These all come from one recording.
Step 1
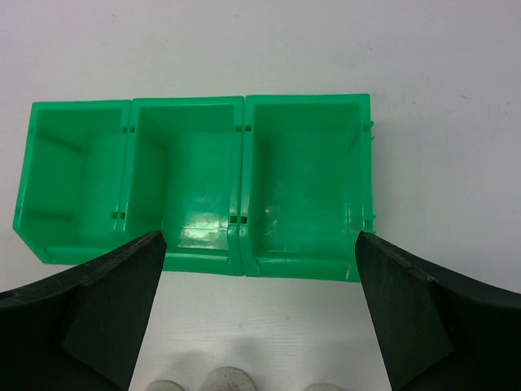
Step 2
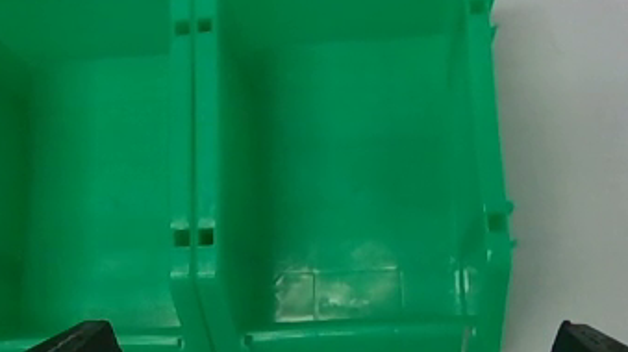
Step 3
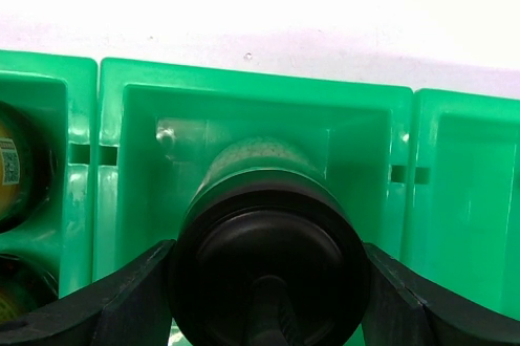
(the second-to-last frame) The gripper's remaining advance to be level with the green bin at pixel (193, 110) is 15 cm.
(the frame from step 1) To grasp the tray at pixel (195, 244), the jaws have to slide left.
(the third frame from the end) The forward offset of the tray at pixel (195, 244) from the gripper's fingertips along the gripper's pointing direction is 12 cm.
